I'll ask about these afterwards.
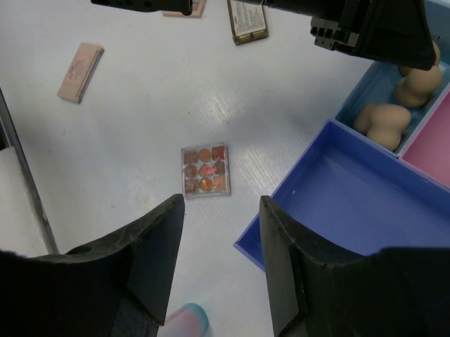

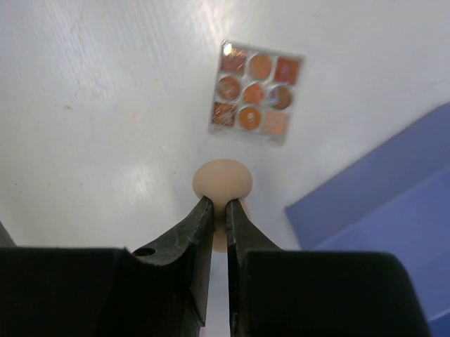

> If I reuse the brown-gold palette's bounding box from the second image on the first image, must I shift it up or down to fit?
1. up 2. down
2.
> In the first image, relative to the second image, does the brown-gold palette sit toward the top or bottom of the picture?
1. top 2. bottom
2.
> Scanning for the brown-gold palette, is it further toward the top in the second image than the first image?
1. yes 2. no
1.
